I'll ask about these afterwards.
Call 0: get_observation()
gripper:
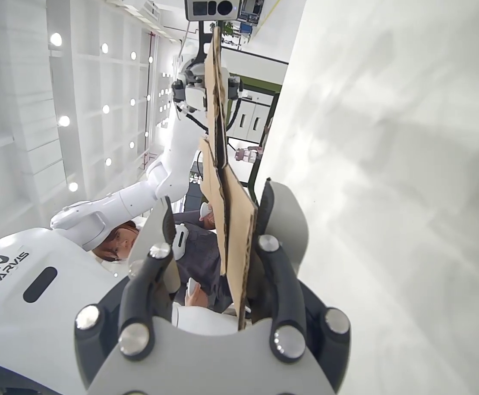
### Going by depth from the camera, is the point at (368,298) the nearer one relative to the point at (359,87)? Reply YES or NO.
YES.

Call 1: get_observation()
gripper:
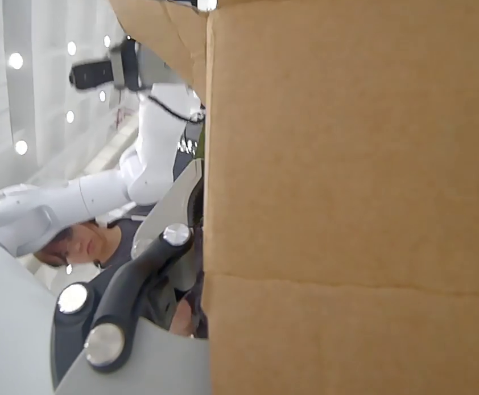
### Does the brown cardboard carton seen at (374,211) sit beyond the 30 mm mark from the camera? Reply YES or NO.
YES.

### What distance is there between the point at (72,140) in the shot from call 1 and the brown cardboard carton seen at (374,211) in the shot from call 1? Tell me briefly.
I'd say 7308 mm.

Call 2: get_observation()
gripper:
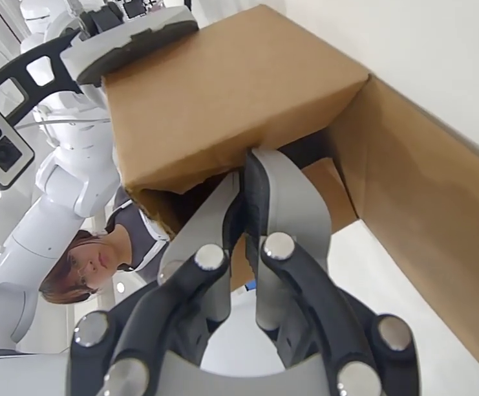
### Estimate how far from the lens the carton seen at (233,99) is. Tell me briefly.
That's 107 mm.

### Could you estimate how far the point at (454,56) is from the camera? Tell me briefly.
The point at (454,56) sits about 56 mm away.

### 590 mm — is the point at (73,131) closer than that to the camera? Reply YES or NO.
YES.

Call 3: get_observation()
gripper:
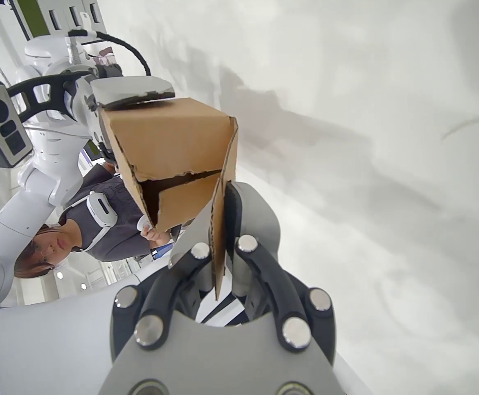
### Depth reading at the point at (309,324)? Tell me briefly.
Somewhere near 64 mm.

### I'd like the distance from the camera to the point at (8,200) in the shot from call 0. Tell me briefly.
About 3409 mm.

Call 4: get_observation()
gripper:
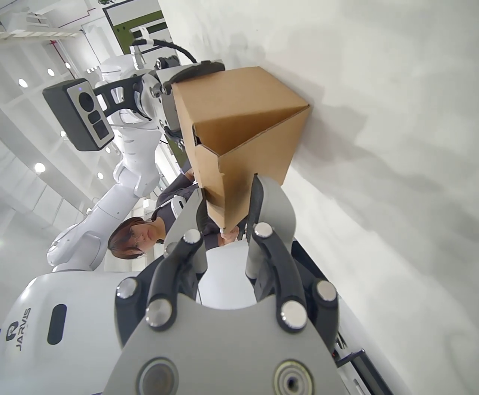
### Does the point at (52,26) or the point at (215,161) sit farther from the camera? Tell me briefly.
The point at (52,26) is deeper.

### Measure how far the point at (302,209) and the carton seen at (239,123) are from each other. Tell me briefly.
Best guess: 152 mm.

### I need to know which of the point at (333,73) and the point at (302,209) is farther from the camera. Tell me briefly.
The point at (302,209) is deeper.

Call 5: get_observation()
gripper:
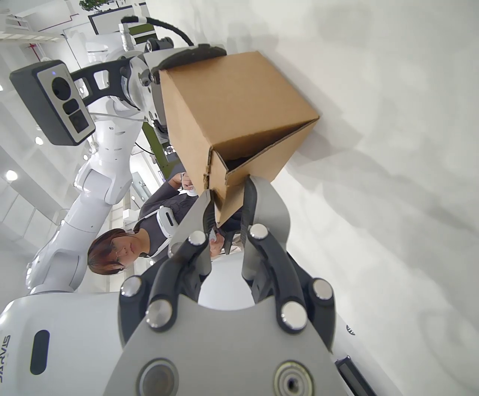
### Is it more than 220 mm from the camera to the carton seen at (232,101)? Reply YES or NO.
NO.

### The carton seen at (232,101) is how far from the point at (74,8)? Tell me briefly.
It comes to 7881 mm.

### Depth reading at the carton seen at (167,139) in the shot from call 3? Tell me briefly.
I'd estimate 127 mm.

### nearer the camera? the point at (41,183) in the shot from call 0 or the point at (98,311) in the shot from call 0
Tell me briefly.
The point at (98,311) in the shot from call 0.

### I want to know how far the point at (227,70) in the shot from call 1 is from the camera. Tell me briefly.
Estimated at 64 mm.

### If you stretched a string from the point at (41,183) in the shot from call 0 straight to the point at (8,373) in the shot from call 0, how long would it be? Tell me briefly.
I get 5449 mm.

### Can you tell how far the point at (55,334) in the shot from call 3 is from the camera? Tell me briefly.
Looks like 296 mm.

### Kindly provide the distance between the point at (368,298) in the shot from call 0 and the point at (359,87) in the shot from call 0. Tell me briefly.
Around 274 mm.

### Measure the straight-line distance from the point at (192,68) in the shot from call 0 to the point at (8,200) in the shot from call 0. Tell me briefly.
I get 5497 mm.

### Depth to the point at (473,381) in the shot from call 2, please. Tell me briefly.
Approximately 120 mm.

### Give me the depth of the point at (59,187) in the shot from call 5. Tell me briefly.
Maybe 5014 mm.

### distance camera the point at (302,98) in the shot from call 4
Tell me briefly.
The point at (302,98) in the shot from call 4 sits about 125 mm away.

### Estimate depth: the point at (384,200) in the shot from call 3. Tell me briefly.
Around 123 mm.

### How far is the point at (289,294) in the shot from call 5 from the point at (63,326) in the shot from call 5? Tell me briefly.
458 mm

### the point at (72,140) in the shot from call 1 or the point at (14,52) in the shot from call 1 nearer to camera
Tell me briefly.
The closer one is the point at (14,52) in the shot from call 1.

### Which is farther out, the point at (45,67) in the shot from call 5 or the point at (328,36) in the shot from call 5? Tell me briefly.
Looks like the point at (45,67) in the shot from call 5.

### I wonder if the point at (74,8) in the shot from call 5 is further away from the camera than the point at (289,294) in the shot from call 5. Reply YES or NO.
YES.

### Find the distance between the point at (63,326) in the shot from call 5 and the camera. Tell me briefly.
About 294 mm.

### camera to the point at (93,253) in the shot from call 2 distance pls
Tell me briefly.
The camera is 880 mm from the point at (93,253) in the shot from call 2.

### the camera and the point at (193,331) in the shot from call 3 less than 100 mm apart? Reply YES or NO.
YES.

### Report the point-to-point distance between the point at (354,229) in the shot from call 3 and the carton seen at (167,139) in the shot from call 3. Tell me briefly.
Roughly 155 mm in a straight line.

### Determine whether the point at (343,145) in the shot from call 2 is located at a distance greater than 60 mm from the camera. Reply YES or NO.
YES.

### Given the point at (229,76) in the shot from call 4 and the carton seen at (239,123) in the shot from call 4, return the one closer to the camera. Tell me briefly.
Pretty sure it's the carton seen at (239,123) in the shot from call 4.

